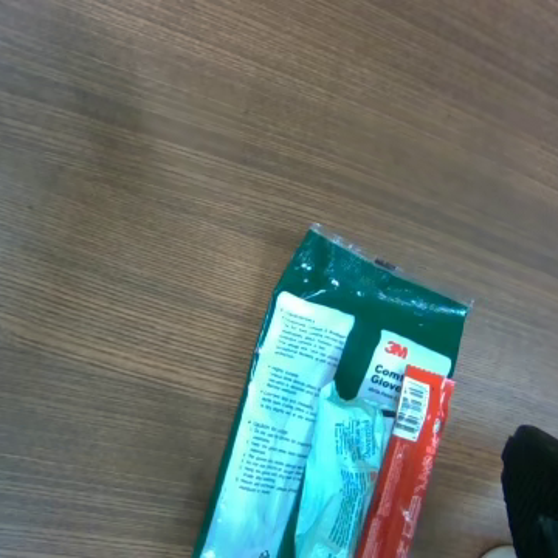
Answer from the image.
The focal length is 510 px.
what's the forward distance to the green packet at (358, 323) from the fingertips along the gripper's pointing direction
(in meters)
Close to 0.199 meters.
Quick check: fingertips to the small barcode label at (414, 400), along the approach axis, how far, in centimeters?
15.1 centimeters ahead.
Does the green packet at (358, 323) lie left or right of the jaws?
From what I can see, right.
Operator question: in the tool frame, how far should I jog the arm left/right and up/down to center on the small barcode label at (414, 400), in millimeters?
Shift 96 millimeters to the right and 111 millimeters down.
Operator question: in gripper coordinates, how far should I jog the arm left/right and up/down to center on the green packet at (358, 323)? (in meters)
The in-plane displacement from the gripper axis to the green packet at (358, 323) amounts to 0.073 meters to the right and 0.089 meters down.
